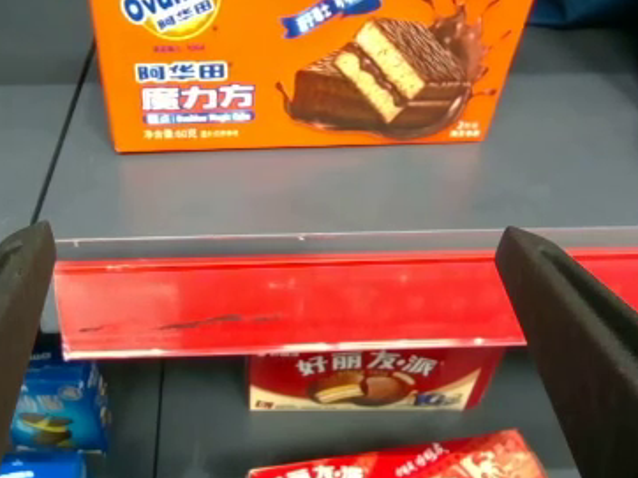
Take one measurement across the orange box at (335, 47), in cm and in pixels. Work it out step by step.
Physical size ~ 18.3 cm
Edges: (99, 47), (515, 47)
Size in the image = 515 - 99 = 416 px
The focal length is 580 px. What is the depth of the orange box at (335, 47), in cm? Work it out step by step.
Distance from the camera = focal length * physical size / size in the image = 580 * 18.3 / 416 = 25.5 cm
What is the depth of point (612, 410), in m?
0.085
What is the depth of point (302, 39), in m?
0.243
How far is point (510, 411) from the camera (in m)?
0.640
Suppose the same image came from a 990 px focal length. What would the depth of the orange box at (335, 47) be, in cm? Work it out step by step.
Distance from the camera = focal length * physical size / size in the image = 990 * 18.3 / 416 = 43.6 cm
